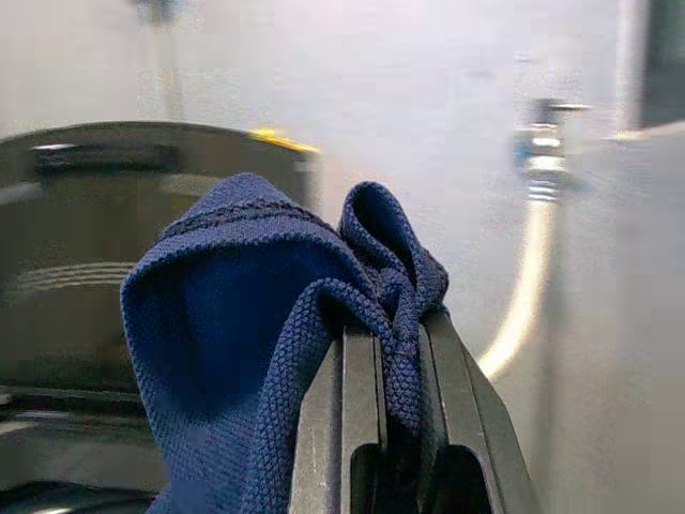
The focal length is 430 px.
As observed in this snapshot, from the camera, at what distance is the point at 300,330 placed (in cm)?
8.1

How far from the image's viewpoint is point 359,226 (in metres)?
0.100

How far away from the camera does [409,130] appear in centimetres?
53.0

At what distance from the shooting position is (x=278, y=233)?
92 mm

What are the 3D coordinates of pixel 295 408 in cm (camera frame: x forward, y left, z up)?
(7.6, 0.8, -2.7)

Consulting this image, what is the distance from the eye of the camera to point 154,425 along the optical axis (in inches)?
4.48

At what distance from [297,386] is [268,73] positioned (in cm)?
55.0

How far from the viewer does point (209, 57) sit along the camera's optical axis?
57.3 cm

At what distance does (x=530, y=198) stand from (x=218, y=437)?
0.477 metres

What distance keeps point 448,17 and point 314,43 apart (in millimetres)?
165

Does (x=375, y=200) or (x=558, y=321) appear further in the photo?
(x=558, y=321)

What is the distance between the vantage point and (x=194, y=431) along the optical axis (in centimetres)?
11.4

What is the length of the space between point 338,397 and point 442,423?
17 millimetres

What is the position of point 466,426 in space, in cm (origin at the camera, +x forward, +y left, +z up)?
(6.7, -1.9, -2.7)

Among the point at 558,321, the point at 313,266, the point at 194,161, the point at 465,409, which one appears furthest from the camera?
the point at 558,321

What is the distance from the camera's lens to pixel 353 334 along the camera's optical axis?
0.080 metres

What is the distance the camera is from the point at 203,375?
0.115 metres

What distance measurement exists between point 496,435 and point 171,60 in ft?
2.112

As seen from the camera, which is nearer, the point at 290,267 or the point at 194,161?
the point at 290,267

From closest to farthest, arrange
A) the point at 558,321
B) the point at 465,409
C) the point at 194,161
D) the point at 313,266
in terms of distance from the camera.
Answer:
the point at 465,409
the point at 313,266
the point at 194,161
the point at 558,321

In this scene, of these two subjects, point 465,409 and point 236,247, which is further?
point 236,247

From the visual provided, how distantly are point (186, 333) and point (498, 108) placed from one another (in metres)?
0.490

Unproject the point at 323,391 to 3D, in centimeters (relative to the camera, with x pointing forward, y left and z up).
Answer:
(7.2, 0.3, -2.3)
